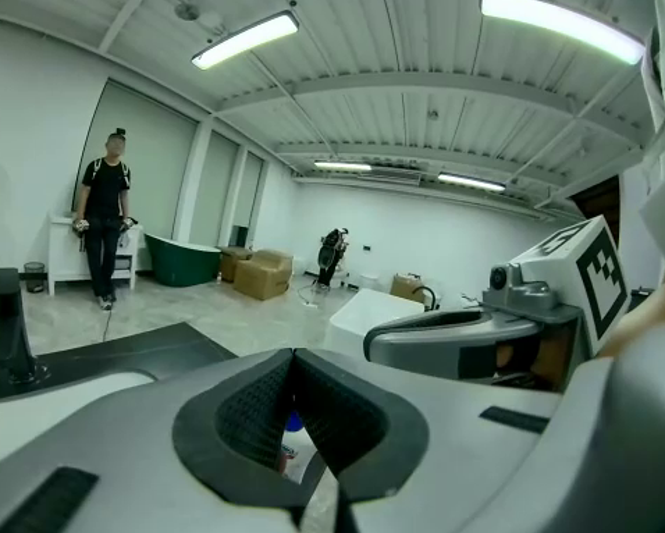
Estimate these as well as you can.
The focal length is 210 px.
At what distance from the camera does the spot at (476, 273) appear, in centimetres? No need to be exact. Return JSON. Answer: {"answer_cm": 454}
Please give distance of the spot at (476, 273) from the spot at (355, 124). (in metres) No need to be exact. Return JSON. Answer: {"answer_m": 4.07}
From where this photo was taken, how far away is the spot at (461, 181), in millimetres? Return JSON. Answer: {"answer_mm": 3630}
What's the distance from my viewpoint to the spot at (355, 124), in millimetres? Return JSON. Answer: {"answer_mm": 2998}
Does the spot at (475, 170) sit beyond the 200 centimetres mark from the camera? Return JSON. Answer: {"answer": true}
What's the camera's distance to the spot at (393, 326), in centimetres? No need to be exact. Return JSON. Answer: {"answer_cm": 16}
